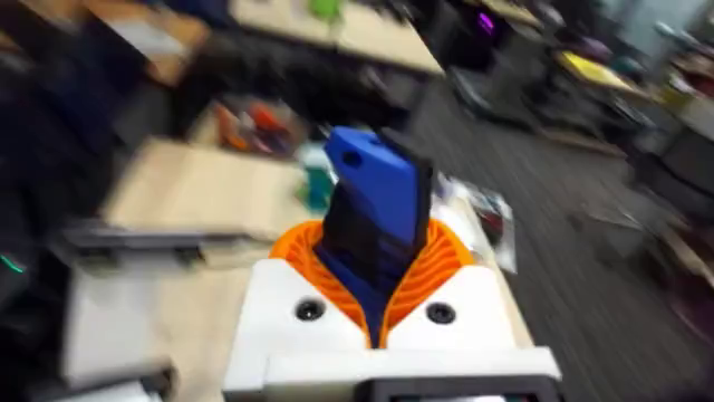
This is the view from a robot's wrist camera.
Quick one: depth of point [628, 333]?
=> 199.7cm.
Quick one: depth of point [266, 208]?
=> 79.0cm.
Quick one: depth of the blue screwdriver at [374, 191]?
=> 15.5cm.
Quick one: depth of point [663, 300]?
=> 229.2cm.
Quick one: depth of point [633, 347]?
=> 193.4cm.
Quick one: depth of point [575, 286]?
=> 214.7cm.
